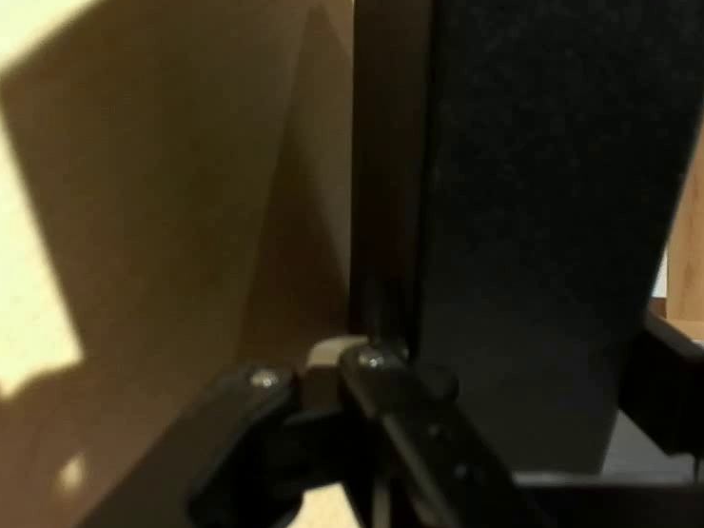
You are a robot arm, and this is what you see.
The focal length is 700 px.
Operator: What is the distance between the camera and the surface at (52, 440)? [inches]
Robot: 7.7 in
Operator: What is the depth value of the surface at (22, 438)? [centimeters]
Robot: 18.8 cm
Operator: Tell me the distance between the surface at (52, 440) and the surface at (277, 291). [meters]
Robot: 0.096 m
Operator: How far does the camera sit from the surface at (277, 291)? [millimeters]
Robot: 265 mm
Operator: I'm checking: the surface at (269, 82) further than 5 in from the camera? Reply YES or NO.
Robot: YES
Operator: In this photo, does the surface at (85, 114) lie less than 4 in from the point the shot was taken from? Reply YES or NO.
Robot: NO
